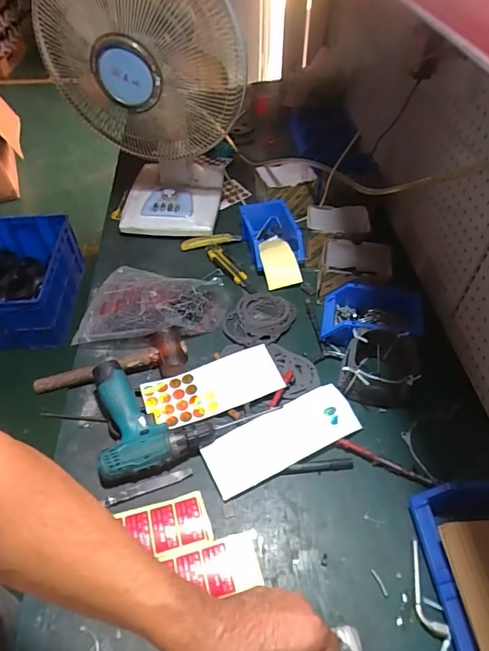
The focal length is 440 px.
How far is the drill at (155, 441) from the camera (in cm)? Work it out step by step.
Opposite edges: (112, 360), (112, 487)
Real size across the view ≈ 21.3 cm
Size in pixels = 487 − 360 = 127 px
Depth = focal length × real size / size in pixels = 440 × 21.3 / 127 = 73.8 cm
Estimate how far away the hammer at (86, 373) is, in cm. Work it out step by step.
Opposite edges: (34, 389), (184, 342)
Real size across the view ≈ 29.6 cm
Size in pixels = √((184 − 34)² + (389 − 342)²) = 157 px
Depth = focal length × real size / size in pixels = 440 × 29.6 / 157 = 83.0 cm
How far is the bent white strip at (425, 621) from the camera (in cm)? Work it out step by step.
Opposite edges: (412, 540), (449, 644)
Real size across the view ≈ 14.8 cm
Size in pixels = √((449 − 412)² + (644 − 540)²) = 110 px
Depth = focal length × real size / size in pixels = 440 × 14.8 / 110 = 59.2 cm
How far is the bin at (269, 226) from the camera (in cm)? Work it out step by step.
Opposite edges: (251, 203), (262, 271)
Real size across the view ≈ 16.3 cm
Size in pixels = √((262 − 251)² + (271 − 203)²) = 69 px
Depth = focal length × real size / size in pixels = 440 × 16.3 / 69 = 103.9 cm
